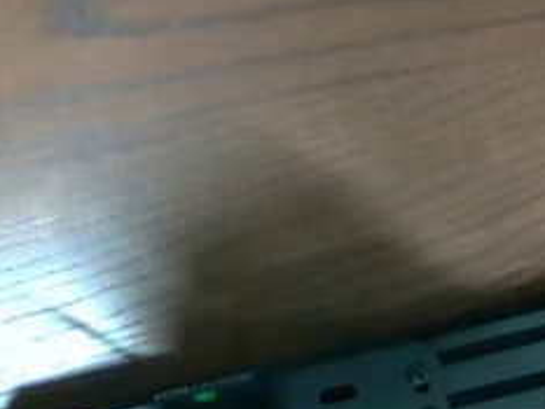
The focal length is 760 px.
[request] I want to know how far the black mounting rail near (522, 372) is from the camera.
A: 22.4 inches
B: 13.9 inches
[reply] B
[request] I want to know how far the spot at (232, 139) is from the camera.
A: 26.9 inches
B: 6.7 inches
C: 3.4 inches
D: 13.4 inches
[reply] D
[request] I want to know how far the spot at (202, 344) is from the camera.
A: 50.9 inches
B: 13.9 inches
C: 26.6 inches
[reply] B
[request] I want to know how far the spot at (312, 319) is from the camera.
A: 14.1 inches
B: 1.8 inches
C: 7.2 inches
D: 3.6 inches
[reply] A
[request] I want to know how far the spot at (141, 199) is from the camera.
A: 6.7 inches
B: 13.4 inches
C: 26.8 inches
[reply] B
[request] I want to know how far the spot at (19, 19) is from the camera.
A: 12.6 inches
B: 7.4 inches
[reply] A
